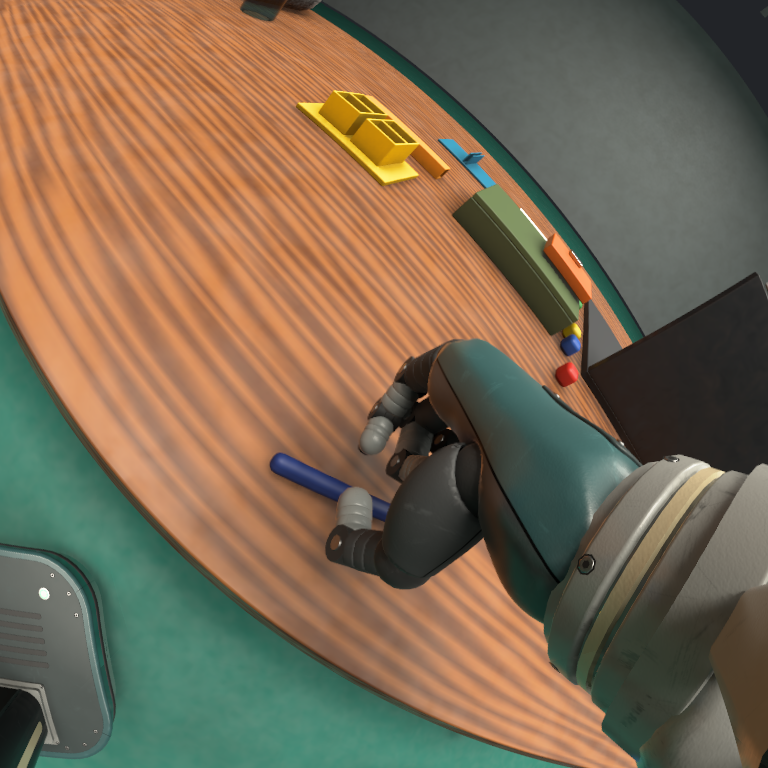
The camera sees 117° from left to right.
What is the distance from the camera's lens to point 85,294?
0.506 feet

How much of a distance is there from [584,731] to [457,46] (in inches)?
324.64

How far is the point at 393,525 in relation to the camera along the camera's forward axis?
10.8 cm

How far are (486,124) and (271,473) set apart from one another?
25.110 ft

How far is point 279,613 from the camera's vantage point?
0.506 feet

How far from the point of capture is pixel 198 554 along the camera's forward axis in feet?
0.477

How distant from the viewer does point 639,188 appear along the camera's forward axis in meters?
5.017

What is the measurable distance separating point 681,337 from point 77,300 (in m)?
0.622

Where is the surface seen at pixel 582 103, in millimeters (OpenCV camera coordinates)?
(3481, -4920, 4642)

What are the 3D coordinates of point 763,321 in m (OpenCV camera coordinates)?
(0.509, -0.084, 0.314)

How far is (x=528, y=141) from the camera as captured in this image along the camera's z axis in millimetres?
5552

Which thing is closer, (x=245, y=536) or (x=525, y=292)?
(x=245, y=536)

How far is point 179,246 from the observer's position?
203 millimetres

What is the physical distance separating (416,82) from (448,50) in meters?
1.934

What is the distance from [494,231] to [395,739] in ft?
4.345

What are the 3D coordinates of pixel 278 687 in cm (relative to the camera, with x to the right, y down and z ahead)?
(-26.7, 76.7, 70.6)

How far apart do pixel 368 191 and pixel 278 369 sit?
25.3 cm

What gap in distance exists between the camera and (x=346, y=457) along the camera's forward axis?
217 millimetres

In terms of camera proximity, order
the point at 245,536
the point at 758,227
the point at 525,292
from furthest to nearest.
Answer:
the point at 758,227 → the point at 525,292 → the point at 245,536

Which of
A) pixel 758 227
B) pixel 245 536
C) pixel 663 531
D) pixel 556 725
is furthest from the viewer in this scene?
pixel 758 227

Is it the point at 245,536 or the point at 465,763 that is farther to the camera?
the point at 465,763

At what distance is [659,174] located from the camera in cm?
466.5

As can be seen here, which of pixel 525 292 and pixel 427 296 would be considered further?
pixel 525 292
